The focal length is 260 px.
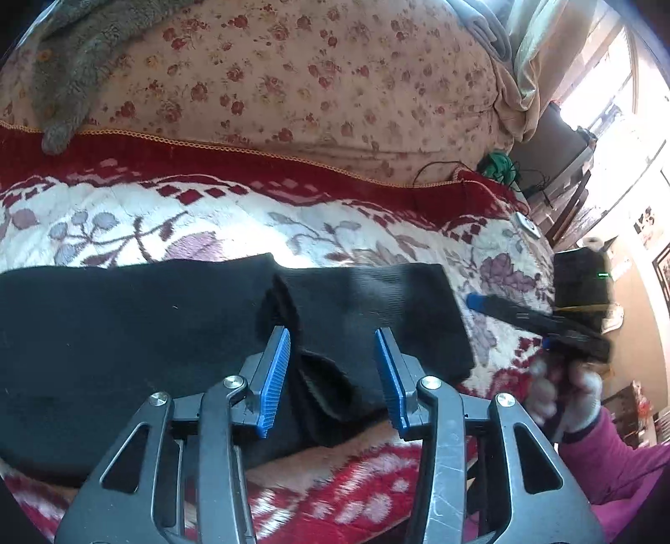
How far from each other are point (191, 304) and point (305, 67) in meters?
0.404

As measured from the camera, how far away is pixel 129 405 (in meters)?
0.093

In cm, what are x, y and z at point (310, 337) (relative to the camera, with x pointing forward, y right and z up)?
(14.5, -1.2, -3.7)

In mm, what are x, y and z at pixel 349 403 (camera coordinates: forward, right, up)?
(138, 10, -77)

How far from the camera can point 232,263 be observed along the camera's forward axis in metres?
0.191

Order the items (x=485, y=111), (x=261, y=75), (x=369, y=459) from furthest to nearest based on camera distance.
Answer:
(x=485, y=111)
(x=261, y=75)
(x=369, y=459)

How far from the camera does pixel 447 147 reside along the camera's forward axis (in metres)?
0.536

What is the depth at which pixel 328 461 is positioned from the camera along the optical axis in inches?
5.89

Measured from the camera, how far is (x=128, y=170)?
0.722 ft

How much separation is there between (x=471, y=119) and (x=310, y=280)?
2.299 ft

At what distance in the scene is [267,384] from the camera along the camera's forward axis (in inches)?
3.12

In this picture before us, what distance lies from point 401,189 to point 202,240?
44.7 centimetres

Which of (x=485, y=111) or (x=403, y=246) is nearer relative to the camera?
(x=403, y=246)

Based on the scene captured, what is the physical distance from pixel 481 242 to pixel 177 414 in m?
0.586

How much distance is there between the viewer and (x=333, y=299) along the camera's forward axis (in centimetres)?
17.0

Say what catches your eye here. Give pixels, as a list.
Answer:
- white glove (583, 401)
- grey fleece (71, 83)
- black pants (125, 343)

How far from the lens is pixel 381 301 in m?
0.188

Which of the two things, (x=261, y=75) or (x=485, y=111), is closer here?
(x=261, y=75)
